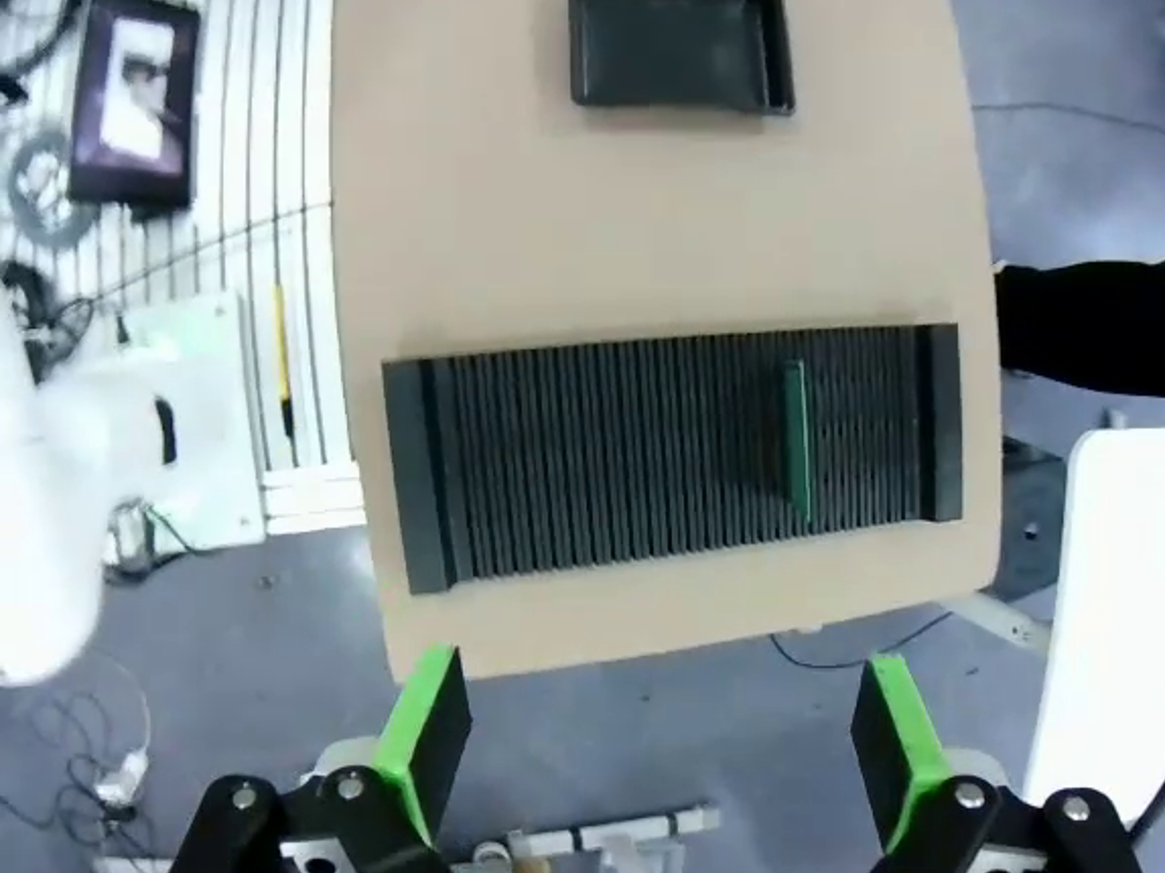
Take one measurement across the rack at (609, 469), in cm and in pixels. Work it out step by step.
Real span: about 17.5 cm
Edge pixels: (668, 337), (689, 553)
Apparent span = sqrt((689 - 668)^2 + (553 - 337)^2) = 217 px
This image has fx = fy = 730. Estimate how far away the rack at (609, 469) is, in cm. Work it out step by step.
Distance from the camera = focal length * real span / apparent span = 730 * 17.5 / 217 = 58.9 cm
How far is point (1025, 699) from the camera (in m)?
1.862
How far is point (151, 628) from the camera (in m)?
1.321
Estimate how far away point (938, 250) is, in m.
0.634
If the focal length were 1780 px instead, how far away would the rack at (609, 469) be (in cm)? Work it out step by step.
Distance from the camera = focal length * real span / apparent span = 1780 * 17.5 / 217 = 143.5 cm
